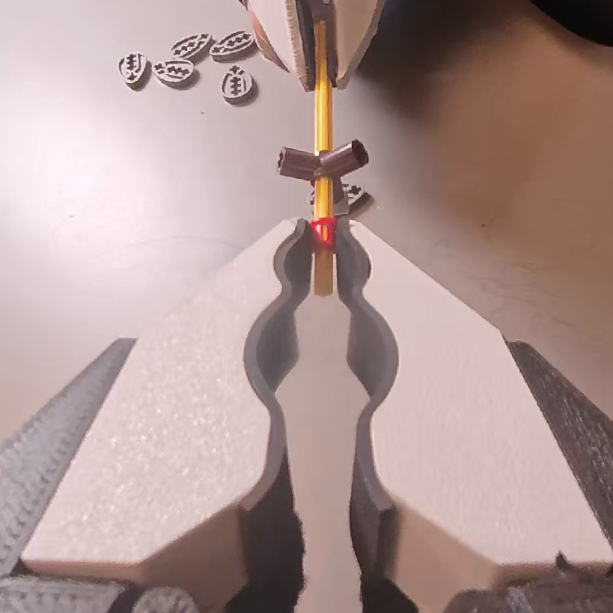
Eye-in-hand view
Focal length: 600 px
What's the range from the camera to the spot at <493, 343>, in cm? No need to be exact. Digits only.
10
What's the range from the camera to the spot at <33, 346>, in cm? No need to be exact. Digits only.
24
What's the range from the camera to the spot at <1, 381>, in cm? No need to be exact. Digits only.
23
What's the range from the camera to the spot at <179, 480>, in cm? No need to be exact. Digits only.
7
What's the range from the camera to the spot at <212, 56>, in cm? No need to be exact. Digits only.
30
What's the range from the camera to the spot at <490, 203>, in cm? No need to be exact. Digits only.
23
